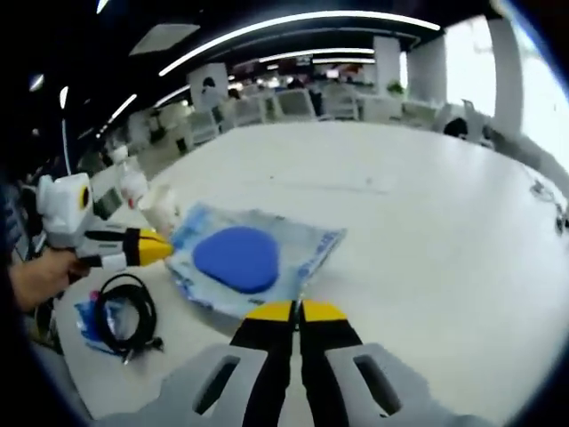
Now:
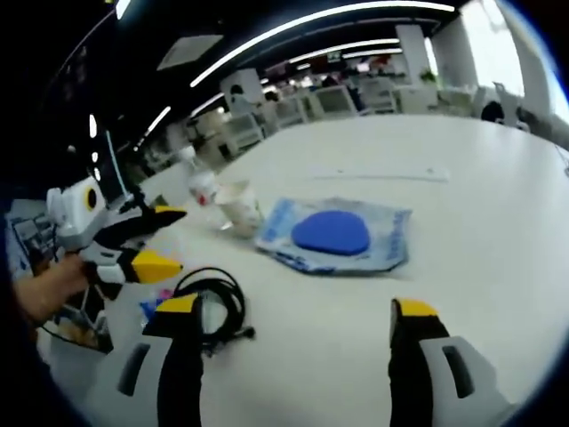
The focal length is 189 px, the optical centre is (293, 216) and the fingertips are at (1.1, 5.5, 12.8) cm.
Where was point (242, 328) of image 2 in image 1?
[152, 339]
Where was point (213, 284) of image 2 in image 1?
[130, 290]
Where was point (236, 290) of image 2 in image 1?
[148, 298]
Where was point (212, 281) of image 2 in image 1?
[129, 287]
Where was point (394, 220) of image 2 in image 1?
[319, 244]
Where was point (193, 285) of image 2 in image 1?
[114, 290]
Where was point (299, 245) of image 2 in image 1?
[196, 265]
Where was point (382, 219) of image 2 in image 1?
[302, 242]
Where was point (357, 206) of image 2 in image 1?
[275, 223]
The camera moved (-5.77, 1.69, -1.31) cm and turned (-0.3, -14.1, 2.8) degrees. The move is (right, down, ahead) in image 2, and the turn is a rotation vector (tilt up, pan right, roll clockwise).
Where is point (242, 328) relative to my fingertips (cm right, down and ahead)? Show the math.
In image 1: (152, 339)
Lens distortion: too large to triangulate
Depth by eye ≈ 18.0 cm
Right of the camera ≈ -5.7 cm
Down from the camera ≈ 12.7 cm
From the fingertips = (right, down, depth) - fingertips = (-5.7, 12.7, 18.0) - (1.1, 5.5, 12.8) = (-6.8, 7.2, 5.2) cm
Between the fingers? no
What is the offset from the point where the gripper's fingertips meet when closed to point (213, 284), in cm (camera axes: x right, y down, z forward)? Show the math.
In image 1: (130, 290)
Lens distortion: too large to triangulate
Depth by eye ≈ 22.5 cm
Right of the camera ≈ -10.6 cm
Down from the camera ≈ 9.0 cm
From the fingertips = (right, down, depth) - fingertips = (-10.6, 9.0, 22.5) - (1.1, 5.5, 12.8) = (-11.7, 3.5, 9.7) cm
Between the fingers? no
